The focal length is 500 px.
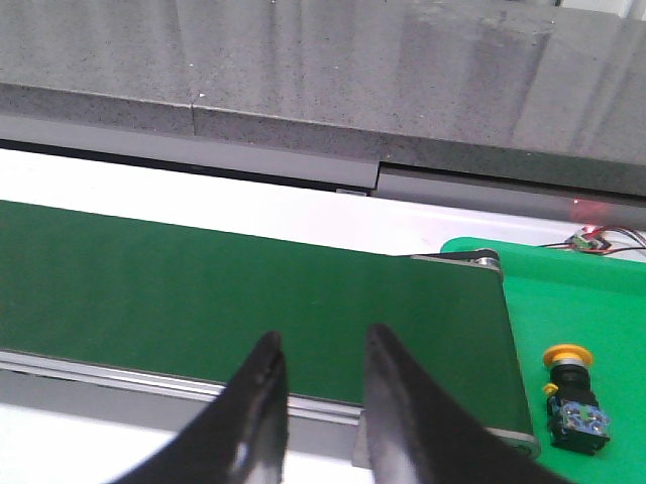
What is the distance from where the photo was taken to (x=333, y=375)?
336 mm

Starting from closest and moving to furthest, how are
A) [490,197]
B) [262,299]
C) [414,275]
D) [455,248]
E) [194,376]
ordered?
1. [194,376]
2. [262,299]
3. [414,275]
4. [455,248]
5. [490,197]

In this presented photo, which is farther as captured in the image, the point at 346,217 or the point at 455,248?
the point at 346,217

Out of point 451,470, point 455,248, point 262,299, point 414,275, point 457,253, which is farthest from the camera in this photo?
point 455,248

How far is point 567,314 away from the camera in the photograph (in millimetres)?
486

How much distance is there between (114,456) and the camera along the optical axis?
0.354 meters

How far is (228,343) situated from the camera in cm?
35.0

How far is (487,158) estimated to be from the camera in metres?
0.554

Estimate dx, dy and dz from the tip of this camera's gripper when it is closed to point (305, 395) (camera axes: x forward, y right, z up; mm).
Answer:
(206, -12, -75)

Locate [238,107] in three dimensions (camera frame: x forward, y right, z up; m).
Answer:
(0.562, -0.092, 0.139)

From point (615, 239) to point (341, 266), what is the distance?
365 mm

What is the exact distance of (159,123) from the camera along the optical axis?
56.9cm

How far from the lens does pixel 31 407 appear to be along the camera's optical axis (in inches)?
14.82

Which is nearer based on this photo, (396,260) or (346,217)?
(396,260)

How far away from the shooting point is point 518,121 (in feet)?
1.950

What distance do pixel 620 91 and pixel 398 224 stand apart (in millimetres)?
394

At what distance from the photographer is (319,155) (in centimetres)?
59.2

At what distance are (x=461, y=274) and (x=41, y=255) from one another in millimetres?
343

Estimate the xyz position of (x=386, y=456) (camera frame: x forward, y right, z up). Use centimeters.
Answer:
(8.5, 1.1, -3.8)

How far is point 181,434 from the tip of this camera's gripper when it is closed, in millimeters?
49

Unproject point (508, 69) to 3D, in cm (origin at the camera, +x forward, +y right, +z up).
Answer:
(72.6, 27.3, 23.4)

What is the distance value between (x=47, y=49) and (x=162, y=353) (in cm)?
49.0

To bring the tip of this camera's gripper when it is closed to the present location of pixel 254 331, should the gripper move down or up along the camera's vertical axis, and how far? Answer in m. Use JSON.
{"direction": "down", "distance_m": 0.041}

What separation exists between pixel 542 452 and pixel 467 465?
1.241 feet

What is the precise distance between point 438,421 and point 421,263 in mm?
359

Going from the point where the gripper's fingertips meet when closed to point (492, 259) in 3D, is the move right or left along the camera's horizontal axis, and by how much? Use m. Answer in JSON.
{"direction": "right", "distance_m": 0.148}
